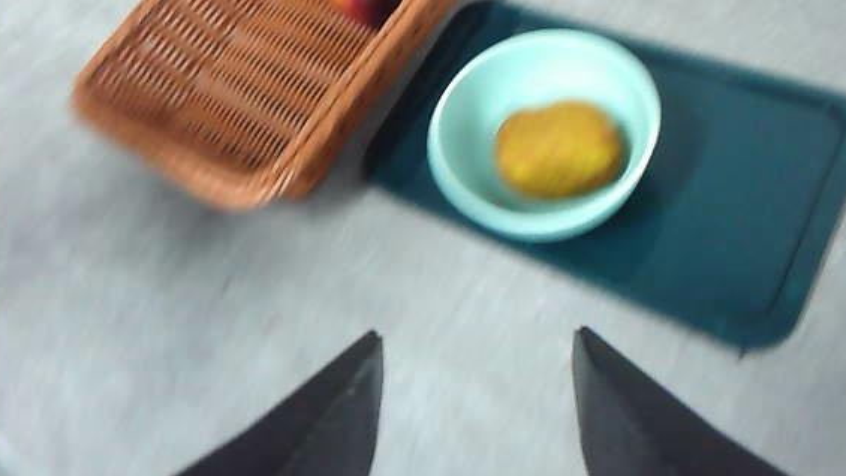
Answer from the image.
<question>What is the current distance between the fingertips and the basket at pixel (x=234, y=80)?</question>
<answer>Something like 42.1cm.</answer>
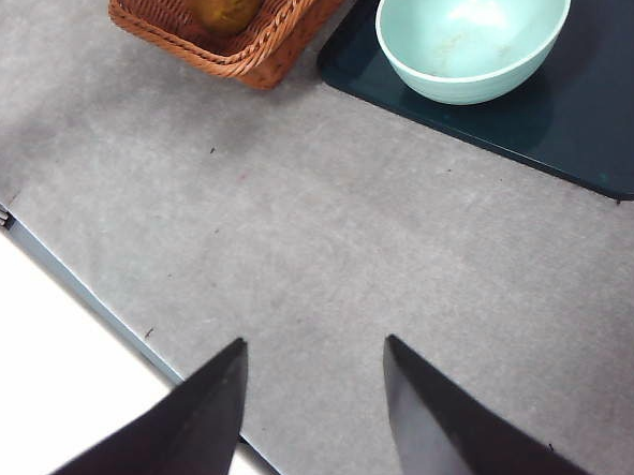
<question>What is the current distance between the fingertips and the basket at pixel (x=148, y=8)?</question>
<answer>Something like 43.9cm.</answer>
